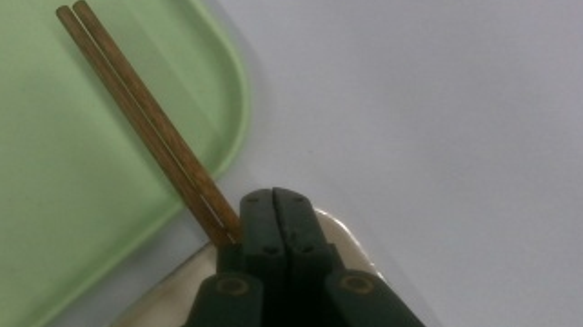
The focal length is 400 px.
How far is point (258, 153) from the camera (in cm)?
16.0
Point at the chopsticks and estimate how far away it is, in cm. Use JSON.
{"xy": [144, 113], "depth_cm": 14.6}
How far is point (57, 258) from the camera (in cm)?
14.9
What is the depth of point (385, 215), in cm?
17.3
